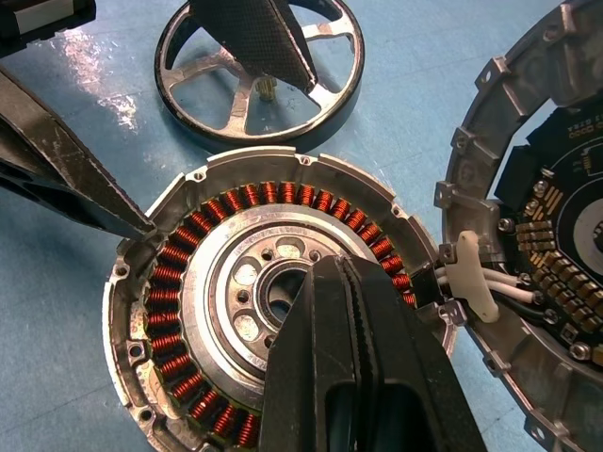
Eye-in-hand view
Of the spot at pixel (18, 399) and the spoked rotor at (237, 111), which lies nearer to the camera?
The spot at pixel (18, 399)

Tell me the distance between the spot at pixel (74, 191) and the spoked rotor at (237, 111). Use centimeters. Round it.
Approx. 8 centimetres

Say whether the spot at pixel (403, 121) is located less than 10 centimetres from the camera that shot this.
Nope

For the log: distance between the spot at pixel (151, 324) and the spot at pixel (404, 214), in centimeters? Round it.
Approx. 8 centimetres

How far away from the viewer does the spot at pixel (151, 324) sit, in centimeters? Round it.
Approx. 10 centimetres

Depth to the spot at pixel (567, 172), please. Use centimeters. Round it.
Approx. 8 centimetres

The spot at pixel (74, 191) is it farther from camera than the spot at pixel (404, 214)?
Nope

